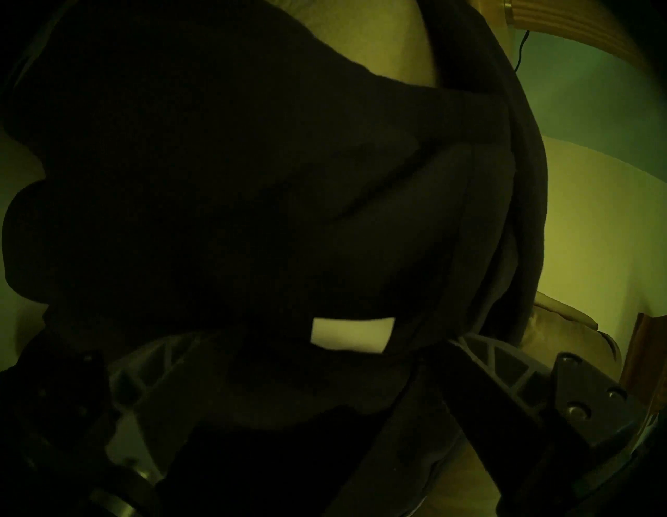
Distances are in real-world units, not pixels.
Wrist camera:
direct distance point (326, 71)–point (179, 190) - 2.7 in
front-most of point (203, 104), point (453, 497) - point (203, 104)
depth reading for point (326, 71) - 3.4 in
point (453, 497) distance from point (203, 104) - 27.2 in
